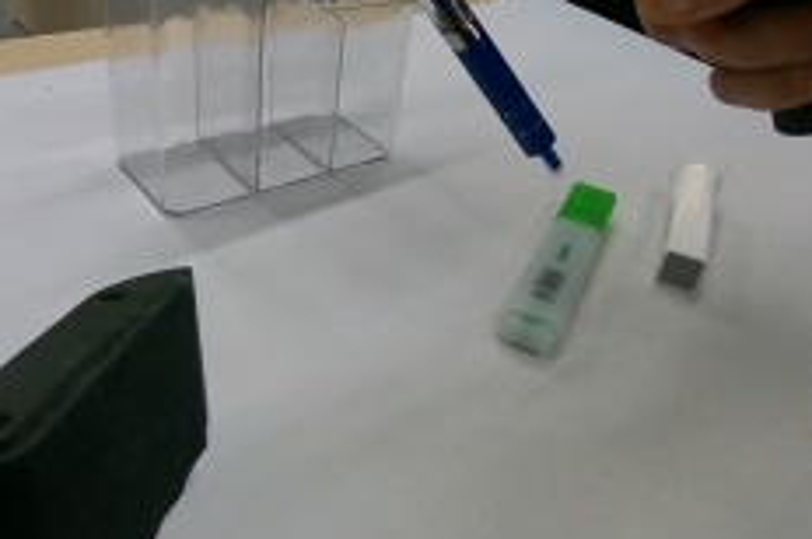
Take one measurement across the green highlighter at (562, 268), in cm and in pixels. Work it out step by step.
Real span ≈ 2.3 cm
Edges: (533, 256), (585, 278)
Span in the image = sqrt((585 - 533)^2 + (278 - 256)^2) = 56 px
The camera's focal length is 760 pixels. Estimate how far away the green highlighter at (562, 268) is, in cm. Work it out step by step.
Depth = focal length * real span / span in the image = 760 * 2.3 / 56 = 31.2 cm
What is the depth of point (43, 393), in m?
0.066
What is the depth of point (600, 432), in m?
0.271
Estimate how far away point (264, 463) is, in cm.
23.5
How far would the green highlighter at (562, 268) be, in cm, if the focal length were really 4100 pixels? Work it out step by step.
Depth = focal length * real span / span in the image = 4100 * 2.3 / 56 = 168.4 cm
